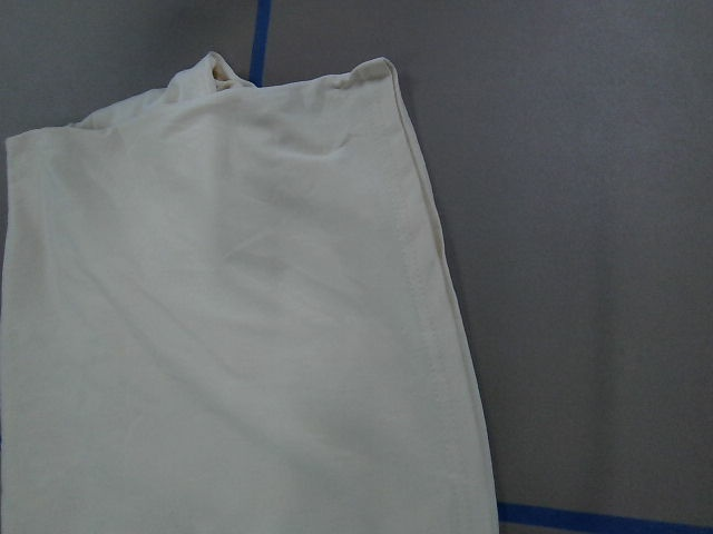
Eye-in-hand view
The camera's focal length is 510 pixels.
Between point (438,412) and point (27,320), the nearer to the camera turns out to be point (438,412).
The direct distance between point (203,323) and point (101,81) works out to 21.0 centimeters.
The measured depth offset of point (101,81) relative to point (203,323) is 6.1 centimeters.
